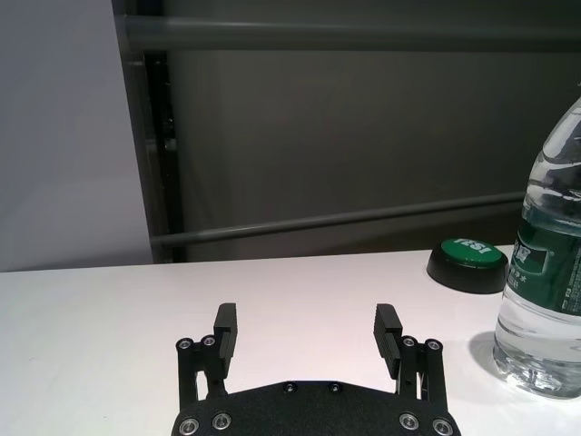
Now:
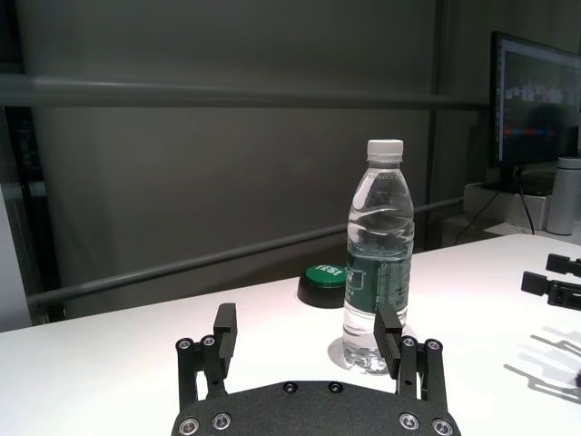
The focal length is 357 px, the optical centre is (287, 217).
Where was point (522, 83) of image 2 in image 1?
out of view
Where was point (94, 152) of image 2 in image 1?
[218, 103]
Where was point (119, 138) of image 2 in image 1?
[242, 89]
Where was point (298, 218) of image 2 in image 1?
[423, 185]
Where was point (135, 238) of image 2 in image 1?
[251, 192]
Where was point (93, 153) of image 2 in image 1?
[217, 104]
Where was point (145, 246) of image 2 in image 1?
[260, 201]
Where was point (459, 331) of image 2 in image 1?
out of view
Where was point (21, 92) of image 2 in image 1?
[155, 36]
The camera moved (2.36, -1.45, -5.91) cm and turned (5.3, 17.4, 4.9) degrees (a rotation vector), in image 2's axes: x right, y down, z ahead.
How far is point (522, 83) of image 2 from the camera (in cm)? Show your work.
Match in image 1: out of view, so can't triangulate
Estimated depth ≈ 114.2 cm
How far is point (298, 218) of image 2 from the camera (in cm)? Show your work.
Match in image 1: (423, 185)
Lens distortion: small
With the camera's turn undone = (423, 185) rotated by (-5.3, -17.4, -4.9) degrees = (307, 213)
Disparity in x = 307 - 298 = 9 px, too small to triangulate
Estimated depth ≈ 106.6 cm
